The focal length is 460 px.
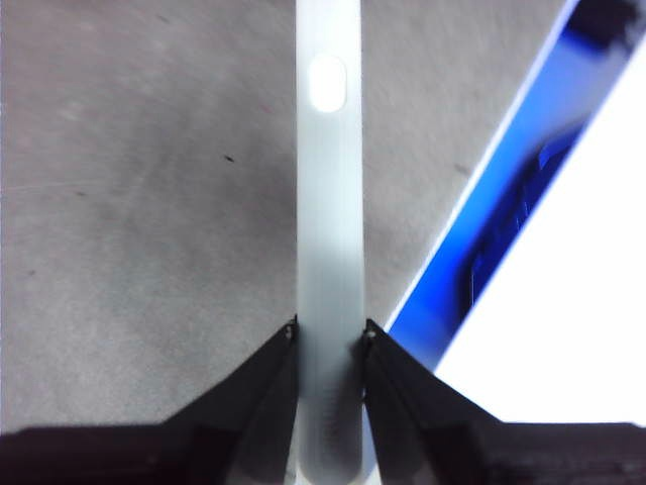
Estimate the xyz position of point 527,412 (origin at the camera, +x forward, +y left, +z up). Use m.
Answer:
(0.268, -0.115, -0.099)

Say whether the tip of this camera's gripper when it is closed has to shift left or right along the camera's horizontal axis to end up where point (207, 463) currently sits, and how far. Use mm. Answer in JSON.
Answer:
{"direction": "left", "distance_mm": 16}

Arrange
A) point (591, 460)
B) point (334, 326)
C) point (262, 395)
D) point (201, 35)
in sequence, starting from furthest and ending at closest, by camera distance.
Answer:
point (201, 35) → point (334, 326) → point (262, 395) → point (591, 460)

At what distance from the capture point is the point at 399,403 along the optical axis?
89 millimetres

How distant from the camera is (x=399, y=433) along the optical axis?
0.297 ft

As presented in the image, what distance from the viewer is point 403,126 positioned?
29.5 centimetres

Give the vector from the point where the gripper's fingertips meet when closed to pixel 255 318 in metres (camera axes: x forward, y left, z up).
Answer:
(0.177, 0.050, -0.024)

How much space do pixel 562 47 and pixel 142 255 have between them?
1.009 ft

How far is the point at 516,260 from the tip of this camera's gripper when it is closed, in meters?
0.182

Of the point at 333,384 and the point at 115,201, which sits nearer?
the point at 333,384

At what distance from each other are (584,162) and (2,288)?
1.377 ft

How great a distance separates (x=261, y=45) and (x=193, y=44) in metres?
0.052

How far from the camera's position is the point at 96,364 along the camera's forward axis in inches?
13.12

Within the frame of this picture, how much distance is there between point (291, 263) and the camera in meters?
0.307

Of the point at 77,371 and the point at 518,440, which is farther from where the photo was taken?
the point at 77,371

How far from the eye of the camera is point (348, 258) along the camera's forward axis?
0.115 meters

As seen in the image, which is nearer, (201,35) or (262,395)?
(262,395)

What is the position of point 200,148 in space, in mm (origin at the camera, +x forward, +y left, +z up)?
(325, 92, 68)

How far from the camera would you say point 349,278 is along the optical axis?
0.115 meters

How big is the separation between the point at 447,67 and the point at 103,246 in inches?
10.63

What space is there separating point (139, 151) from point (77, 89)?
0.074 metres

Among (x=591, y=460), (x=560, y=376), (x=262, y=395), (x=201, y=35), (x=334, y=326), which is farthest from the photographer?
(x=201, y=35)

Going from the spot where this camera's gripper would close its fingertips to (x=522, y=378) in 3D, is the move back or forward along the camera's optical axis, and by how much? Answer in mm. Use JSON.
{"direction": "forward", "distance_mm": 138}

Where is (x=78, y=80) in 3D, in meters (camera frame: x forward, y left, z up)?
(0.350, 0.192, 0.124)

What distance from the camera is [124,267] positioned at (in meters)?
0.333

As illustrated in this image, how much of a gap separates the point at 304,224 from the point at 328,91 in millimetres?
33

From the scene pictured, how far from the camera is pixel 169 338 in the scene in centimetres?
32.2
